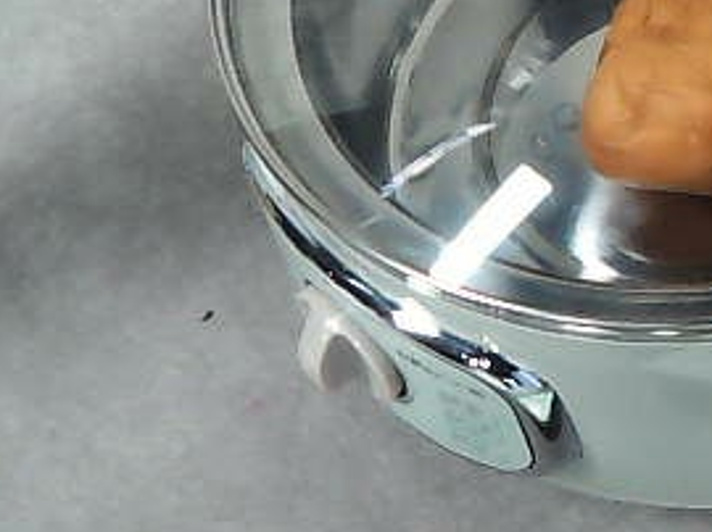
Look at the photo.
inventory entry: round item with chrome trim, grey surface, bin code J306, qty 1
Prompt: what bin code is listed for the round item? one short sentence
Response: the bin code listed for it is J306.

Prompt: please estimate depth for the spot @ (710, 48)
Report lengths in cm. Digits only.
Response: 32

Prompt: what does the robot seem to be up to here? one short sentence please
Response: it seems to be working around a shiny round container with an orange-brown lumpy thing on or in it, but the exact task isn't clear.

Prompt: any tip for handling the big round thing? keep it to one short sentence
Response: grip it gently and keep it level, since its shiny surface could be slippery and easy to scratch.

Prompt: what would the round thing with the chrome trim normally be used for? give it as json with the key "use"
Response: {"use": "probably holding things, as it looks like a container"}

